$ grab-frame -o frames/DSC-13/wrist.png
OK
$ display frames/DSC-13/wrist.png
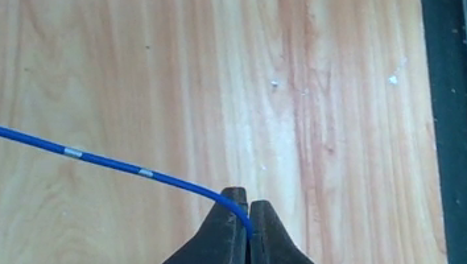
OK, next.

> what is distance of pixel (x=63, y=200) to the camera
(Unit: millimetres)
244 millimeters
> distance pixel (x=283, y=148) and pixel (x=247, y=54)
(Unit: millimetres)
46 millimeters
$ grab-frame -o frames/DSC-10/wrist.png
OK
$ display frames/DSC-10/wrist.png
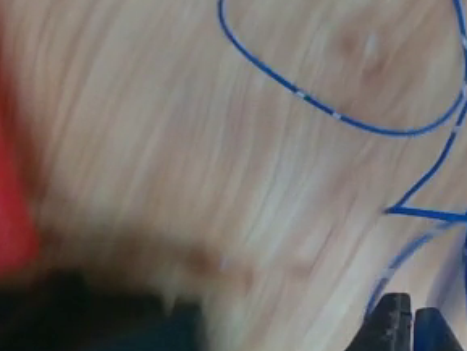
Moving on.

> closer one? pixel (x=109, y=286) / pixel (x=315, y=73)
pixel (x=315, y=73)
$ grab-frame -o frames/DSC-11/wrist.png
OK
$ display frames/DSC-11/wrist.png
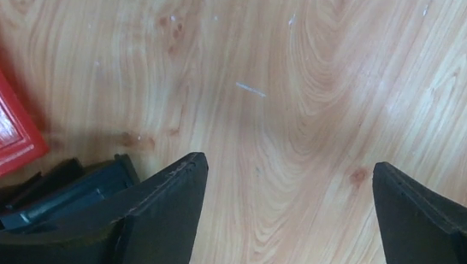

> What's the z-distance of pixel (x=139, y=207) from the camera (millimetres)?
95 millimeters
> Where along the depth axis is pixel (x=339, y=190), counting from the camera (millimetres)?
279 millimeters
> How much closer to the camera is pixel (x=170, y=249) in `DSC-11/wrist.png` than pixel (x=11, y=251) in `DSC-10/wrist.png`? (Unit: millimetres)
123 millimeters
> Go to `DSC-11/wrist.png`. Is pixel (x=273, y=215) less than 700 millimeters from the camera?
yep
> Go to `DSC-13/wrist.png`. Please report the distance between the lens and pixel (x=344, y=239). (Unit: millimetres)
260 millimeters
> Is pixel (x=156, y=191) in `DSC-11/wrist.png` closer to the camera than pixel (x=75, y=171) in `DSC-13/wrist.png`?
yep
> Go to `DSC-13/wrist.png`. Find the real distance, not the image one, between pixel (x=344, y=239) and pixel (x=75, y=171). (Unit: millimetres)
124 millimeters
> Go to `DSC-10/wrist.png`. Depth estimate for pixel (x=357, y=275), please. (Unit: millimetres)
236 millimeters
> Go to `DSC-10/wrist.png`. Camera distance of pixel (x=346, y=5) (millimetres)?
208 millimeters
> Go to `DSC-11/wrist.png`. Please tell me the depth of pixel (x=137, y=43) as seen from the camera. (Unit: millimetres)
261 millimeters
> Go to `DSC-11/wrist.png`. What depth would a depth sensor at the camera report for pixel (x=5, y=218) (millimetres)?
229 millimeters
